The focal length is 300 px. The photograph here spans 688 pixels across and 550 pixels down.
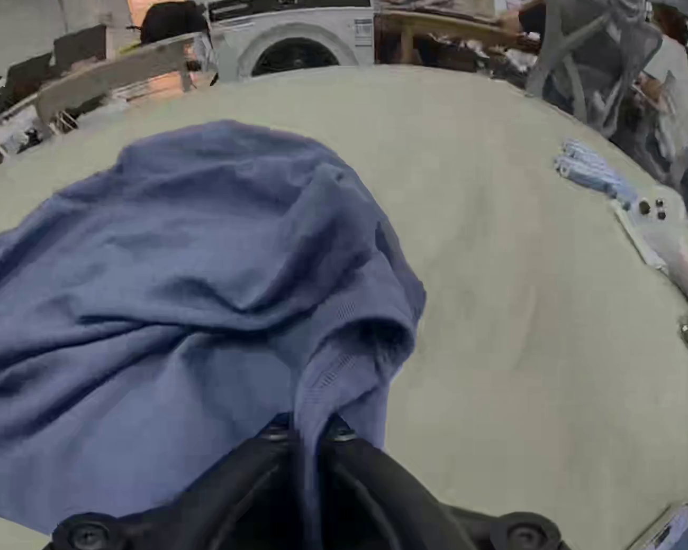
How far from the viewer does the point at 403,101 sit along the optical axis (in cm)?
41.6

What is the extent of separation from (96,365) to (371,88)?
567 mm

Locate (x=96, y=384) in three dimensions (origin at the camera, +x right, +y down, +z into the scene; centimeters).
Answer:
(-17.2, 7.8, 15.3)

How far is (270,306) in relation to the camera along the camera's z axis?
19.3cm

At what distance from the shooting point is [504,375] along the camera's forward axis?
0.120 meters

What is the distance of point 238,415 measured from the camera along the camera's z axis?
0.155 meters

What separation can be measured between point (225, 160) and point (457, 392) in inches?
11.34

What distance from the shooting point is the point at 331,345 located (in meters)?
0.162

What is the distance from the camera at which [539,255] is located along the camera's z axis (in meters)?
0.174

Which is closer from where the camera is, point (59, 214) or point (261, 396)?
point (261, 396)

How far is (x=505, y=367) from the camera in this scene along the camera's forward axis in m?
0.123

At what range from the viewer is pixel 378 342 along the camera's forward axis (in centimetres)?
16.8

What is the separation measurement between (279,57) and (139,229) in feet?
3.393

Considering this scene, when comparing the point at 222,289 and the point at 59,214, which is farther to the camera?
the point at 59,214

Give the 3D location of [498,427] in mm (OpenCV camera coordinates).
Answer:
(66, 61, 105)

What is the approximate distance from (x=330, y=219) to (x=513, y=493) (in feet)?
0.607

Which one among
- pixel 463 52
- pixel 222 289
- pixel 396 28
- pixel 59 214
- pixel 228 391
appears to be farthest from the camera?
pixel 463 52

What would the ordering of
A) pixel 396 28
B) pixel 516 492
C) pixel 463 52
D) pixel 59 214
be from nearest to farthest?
pixel 516 492 < pixel 59 214 < pixel 396 28 < pixel 463 52

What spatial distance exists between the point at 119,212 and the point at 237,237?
14.8cm

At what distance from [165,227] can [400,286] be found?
0.207 meters

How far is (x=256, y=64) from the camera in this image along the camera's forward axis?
0.912 meters

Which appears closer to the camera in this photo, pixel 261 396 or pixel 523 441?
pixel 523 441

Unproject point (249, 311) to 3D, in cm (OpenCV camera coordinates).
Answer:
(-6.3, 2.4, 19.1)
